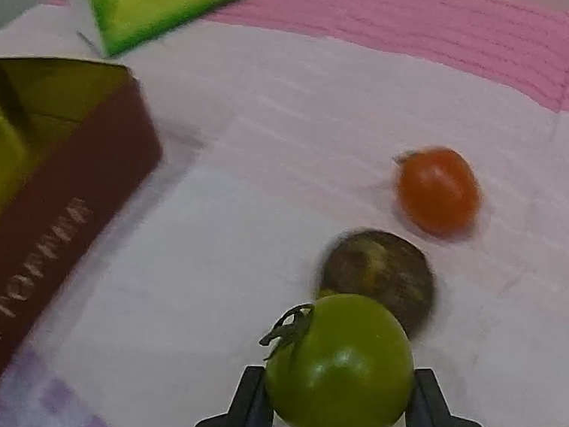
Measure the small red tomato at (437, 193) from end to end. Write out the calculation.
Real span ≈ 3.4 cm
Edges: (429, 149), (446, 236)
Apparent span = √((446 − 429)² + (236 − 149)²) = 89 px
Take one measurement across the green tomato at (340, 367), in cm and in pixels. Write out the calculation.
Real span ≈ 3.5 cm
Edges: (265, 373), (412, 362)
Apparent span = √((412 − 265)² + (373 − 362)²) = 147 px
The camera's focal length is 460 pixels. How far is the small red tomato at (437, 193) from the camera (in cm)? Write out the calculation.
Distance from the camera = focal length × real span / apparent span = 460 × 3.4 / 89 = 17.6 cm
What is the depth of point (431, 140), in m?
0.217
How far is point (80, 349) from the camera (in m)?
0.158
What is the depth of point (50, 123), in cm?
24.2
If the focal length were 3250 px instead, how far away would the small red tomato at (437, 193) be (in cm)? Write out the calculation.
Distance from the camera = focal length × real span / apparent span = 3250 × 3.4 / 89 = 124.2 cm
